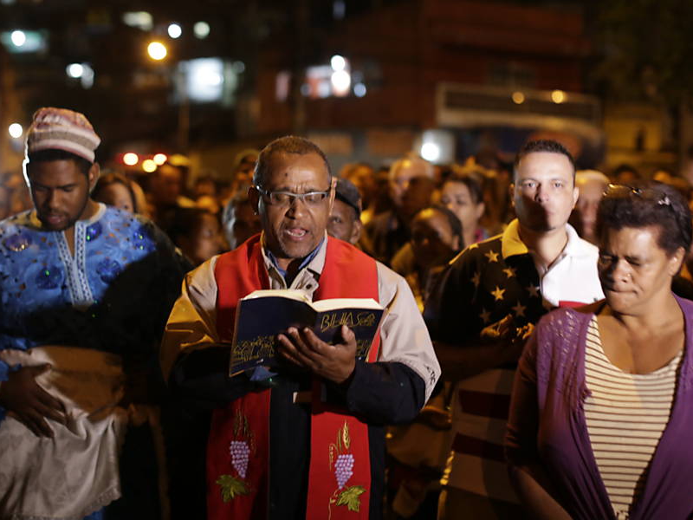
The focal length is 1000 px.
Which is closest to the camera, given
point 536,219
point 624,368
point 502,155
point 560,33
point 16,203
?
point 624,368

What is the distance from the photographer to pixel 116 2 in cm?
5360

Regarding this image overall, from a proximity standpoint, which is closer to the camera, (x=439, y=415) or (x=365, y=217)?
(x=439, y=415)

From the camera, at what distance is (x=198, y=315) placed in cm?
378

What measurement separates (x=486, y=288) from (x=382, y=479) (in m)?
1.12

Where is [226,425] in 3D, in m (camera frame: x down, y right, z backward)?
(0.62, -0.45, -3.73)

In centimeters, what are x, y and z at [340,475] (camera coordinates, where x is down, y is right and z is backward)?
(79, -2, -366)

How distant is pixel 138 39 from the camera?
50.8 meters

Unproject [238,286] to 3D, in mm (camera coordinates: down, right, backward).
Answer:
(100, -407, -3761)

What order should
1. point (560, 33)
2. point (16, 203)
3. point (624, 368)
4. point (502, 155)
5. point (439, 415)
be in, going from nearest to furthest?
point (624, 368), point (439, 415), point (16, 203), point (502, 155), point (560, 33)

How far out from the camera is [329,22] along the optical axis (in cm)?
3843

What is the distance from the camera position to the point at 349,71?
119ft

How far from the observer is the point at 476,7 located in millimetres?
34455

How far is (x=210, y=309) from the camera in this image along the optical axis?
3795 millimetres

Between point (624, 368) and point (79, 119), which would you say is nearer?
point (624, 368)

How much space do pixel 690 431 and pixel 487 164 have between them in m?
8.75

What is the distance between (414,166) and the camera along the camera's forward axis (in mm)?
9601

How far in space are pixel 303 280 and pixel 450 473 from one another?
4.76 ft

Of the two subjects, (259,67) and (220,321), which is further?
(259,67)

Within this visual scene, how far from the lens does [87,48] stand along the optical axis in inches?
2088

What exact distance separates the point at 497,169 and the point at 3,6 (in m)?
43.5

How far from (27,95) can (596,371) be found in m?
43.6

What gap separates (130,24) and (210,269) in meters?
53.2
